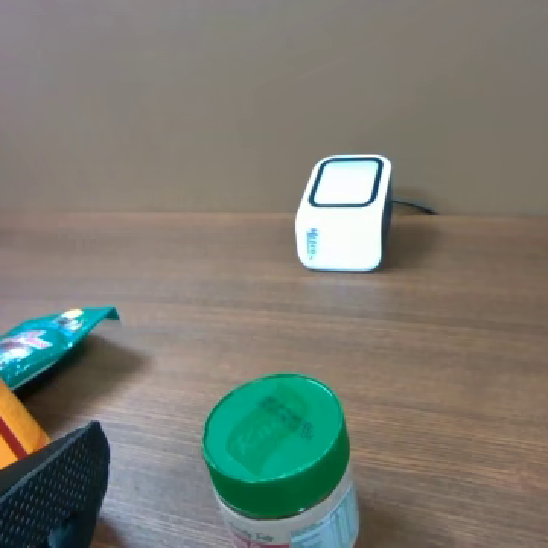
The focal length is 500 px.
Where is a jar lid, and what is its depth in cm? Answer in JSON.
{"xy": [274, 442], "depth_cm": 21.4}
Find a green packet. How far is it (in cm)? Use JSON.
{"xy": [26, 350], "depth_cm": 37.0}
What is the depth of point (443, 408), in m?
0.338
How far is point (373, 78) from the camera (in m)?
0.570
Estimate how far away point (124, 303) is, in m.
0.514
